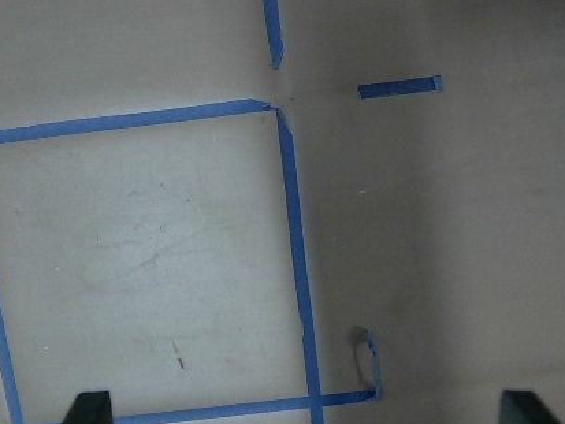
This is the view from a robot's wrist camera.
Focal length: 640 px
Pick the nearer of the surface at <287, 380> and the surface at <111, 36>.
The surface at <111, 36>
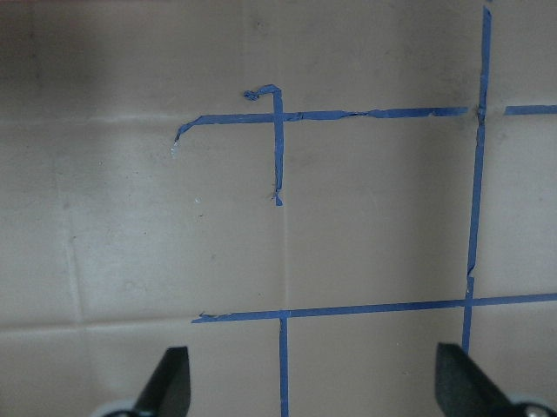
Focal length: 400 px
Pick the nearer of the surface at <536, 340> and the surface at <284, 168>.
The surface at <284, 168>
